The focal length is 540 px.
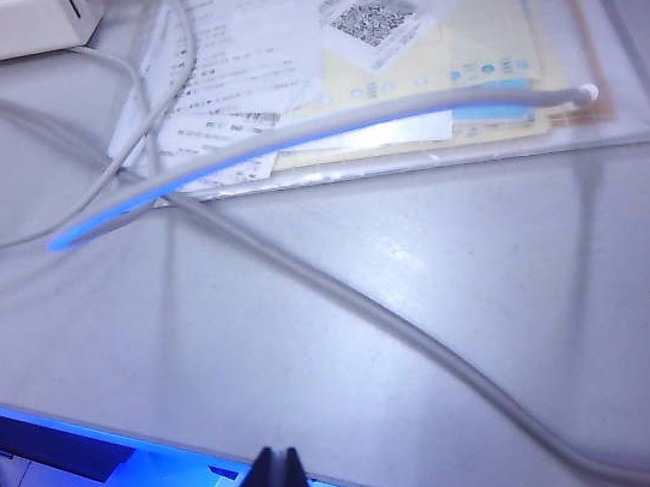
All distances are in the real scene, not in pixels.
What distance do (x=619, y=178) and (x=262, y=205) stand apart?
128mm

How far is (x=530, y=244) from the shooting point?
18.0 centimetres

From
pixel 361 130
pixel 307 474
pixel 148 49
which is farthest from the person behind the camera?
pixel 148 49

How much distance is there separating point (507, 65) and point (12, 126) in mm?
233

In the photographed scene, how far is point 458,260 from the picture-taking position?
0.598 feet

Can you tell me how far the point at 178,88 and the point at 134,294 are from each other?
3.91 inches

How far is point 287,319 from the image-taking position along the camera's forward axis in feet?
0.604

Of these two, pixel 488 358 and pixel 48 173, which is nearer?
pixel 488 358

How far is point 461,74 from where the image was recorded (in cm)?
21.3

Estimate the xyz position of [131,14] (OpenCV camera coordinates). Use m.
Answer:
(-0.104, -0.123, 0.296)

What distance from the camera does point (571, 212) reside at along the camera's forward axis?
7.19 inches

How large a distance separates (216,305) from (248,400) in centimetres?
3.7

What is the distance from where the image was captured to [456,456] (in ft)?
0.497

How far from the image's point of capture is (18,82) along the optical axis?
0.289 m

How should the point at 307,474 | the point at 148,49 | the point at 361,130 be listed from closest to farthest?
the point at 307,474 → the point at 361,130 → the point at 148,49

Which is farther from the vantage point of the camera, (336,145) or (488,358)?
(336,145)

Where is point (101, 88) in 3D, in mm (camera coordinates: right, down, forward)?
(-110, -77, 271)

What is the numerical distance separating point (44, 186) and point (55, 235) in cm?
3.1

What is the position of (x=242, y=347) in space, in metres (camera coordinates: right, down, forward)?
(-0.027, 0.035, 0.183)

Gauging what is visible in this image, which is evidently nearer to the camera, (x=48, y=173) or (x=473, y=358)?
(x=473, y=358)

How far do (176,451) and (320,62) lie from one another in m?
0.161

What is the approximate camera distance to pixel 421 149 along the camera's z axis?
20.4cm

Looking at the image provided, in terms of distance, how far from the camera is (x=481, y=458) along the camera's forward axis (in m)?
0.150
